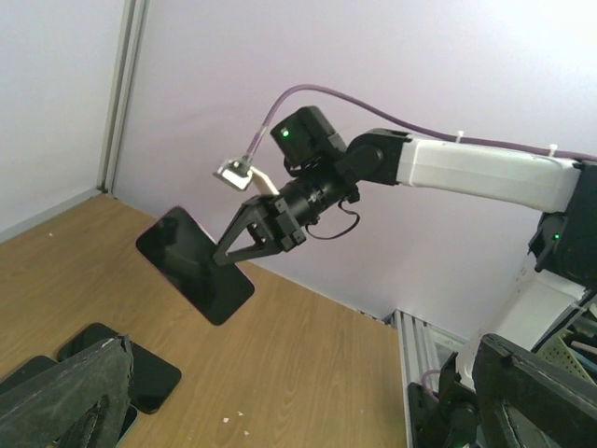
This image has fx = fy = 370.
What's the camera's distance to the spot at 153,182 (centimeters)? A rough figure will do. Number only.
82
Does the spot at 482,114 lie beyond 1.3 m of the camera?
No
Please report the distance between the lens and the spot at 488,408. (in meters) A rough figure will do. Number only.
0.08
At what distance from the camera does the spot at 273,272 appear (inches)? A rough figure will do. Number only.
34
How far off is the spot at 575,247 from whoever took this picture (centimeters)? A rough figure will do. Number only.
37
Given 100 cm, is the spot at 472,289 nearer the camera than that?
Yes
